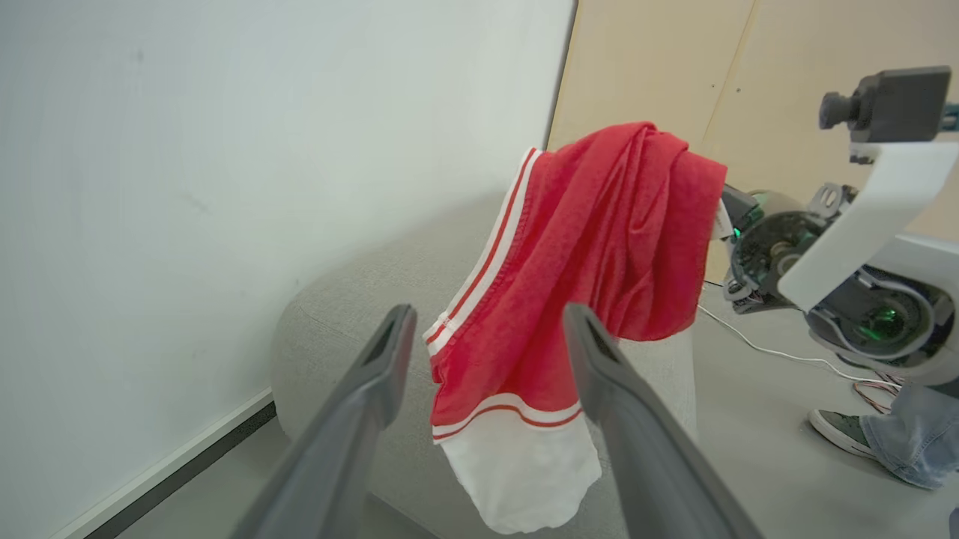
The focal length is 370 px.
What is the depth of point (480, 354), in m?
0.246
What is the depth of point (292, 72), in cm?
51.9
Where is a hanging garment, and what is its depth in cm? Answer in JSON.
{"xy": [599, 246], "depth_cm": 22.3}
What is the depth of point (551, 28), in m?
1.300
